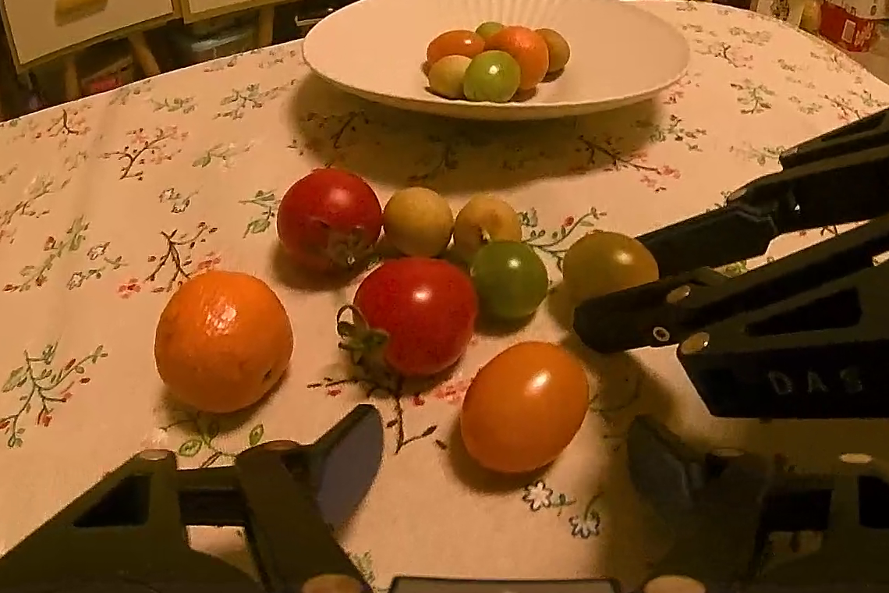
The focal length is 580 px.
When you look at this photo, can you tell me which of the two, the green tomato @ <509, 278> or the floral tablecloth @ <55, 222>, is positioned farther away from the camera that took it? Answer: The floral tablecloth.
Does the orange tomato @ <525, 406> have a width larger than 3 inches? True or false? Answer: False.
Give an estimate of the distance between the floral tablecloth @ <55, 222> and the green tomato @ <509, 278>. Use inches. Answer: 9 inches.
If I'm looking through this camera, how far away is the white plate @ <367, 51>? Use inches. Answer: 12 inches.
